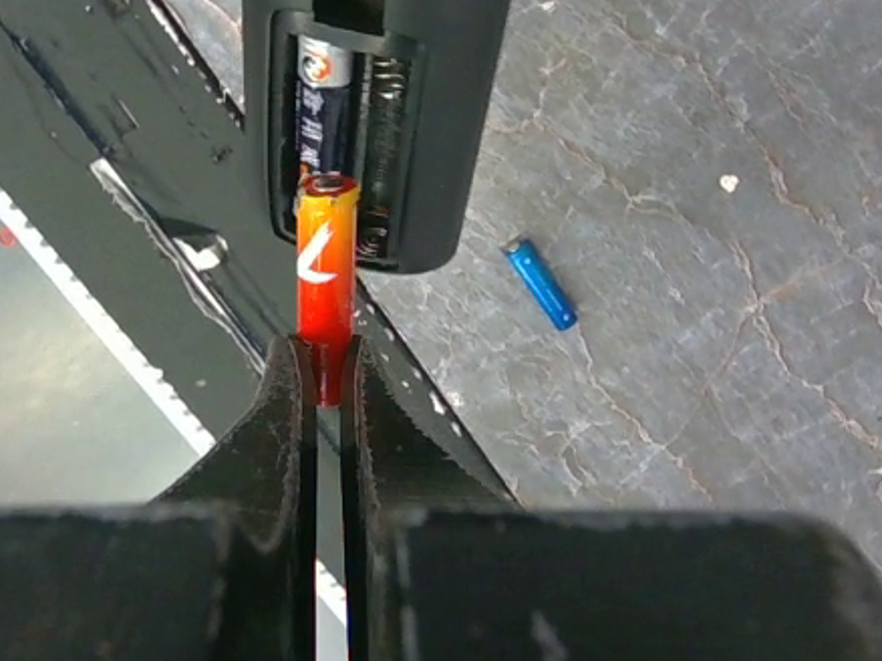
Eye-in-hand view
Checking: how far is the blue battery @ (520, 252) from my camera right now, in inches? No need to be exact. The camera is 13 inches from the blue battery @ (520, 252).
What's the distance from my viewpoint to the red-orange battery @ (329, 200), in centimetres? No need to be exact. The red-orange battery @ (329, 200) sits about 13 centimetres away.
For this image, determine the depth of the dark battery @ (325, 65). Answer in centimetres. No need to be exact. I'd say 13 centimetres.
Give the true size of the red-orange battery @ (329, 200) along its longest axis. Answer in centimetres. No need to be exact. close to 4 centimetres
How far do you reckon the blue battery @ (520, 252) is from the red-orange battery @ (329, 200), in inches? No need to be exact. Around 8 inches.
